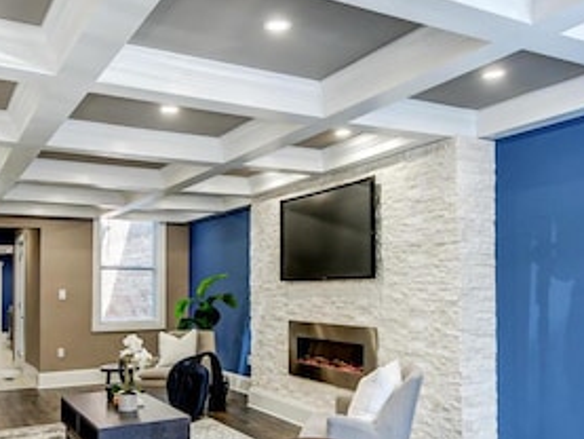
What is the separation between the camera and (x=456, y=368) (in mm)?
4513

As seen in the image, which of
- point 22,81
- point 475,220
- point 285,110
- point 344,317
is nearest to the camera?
point 22,81

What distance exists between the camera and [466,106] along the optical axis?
15.0 ft

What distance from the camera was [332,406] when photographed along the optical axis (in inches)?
228

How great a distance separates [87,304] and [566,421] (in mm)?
6534

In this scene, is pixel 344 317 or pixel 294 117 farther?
pixel 344 317

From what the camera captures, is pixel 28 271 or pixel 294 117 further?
pixel 28 271

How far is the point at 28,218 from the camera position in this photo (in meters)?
8.24

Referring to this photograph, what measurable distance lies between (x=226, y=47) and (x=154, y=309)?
6.45 m

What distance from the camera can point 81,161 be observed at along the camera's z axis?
5.92 m

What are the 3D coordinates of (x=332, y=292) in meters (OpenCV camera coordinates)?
(0.37, 0.73, 5.92)

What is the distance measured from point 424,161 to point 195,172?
2.11m

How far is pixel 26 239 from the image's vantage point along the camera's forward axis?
924cm

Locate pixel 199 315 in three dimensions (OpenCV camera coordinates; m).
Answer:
(-1.24, 1.28, 7.73)

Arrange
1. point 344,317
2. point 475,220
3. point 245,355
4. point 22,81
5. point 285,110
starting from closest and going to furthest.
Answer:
1. point 22,81
2. point 285,110
3. point 475,220
4. point 344,317
5. point 245,355

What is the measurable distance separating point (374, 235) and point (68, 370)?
527 centimetres

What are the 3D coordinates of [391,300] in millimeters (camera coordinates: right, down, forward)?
(832, 713, 5210)

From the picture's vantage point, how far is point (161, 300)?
912cm

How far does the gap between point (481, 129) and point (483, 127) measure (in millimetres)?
22

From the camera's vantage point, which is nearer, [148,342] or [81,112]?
[81,112]

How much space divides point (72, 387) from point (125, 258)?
2.03 metres

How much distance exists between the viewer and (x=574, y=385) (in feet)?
13.6

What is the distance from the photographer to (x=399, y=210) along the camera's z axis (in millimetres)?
5175
